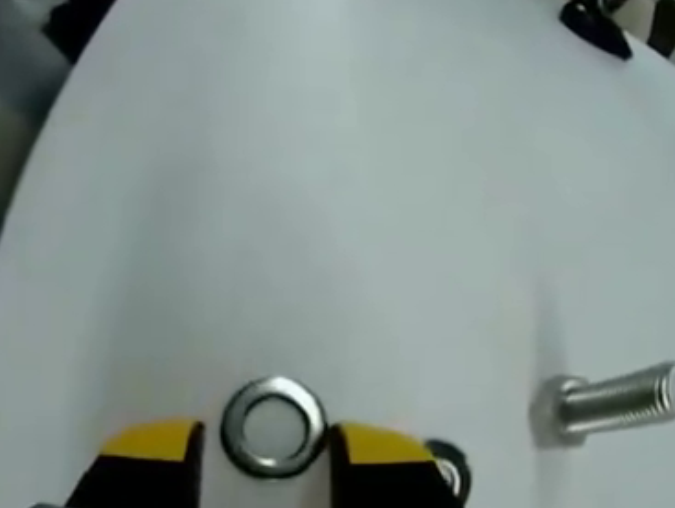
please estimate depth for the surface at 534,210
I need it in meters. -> ~0.181 m.
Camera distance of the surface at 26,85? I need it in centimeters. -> ~15.4 cm.
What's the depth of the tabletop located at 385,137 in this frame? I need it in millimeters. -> ~181 mm.
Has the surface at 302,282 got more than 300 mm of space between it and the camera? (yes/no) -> No.
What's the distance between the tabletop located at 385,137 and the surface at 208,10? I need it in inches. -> ~5.9 in.
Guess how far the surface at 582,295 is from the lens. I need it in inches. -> ~6.6 in.
